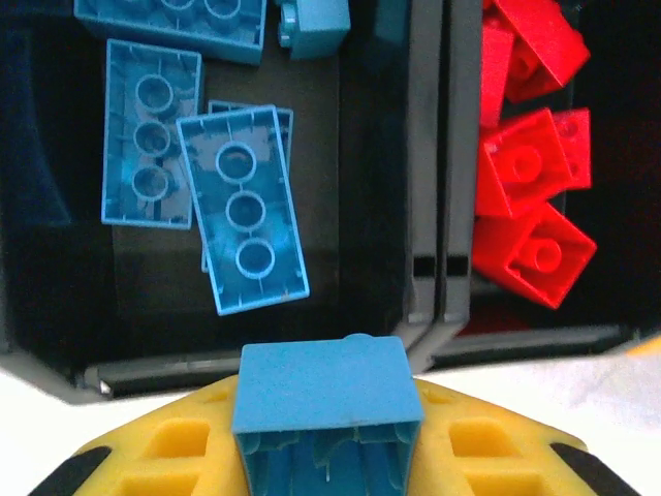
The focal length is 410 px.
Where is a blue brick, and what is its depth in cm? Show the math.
Position in the image: (328, 413)
Endpoints: (233, 415), (422, 415)
Span in the image = 422 - 233 = 189 px
Physical span ≈ 3.1 cm
Distance = focal length · physical span / span in the image = 410 · 3.1 / 189 = 6.7 cm
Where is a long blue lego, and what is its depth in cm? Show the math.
Position in the image: (152, 82)
Endpoints: (144, 227), (155, 46)
Span in the image = √((155 - 144)² + (227 - 46)²) = 181 px
Physical span ≈ 6.4 cm
Distance = focal length · physical span / span in the image = 410 · 6.4 / 181 = 14.5 cm
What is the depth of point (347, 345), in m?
0.078
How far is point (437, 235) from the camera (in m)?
0.116
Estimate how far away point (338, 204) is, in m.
0.185
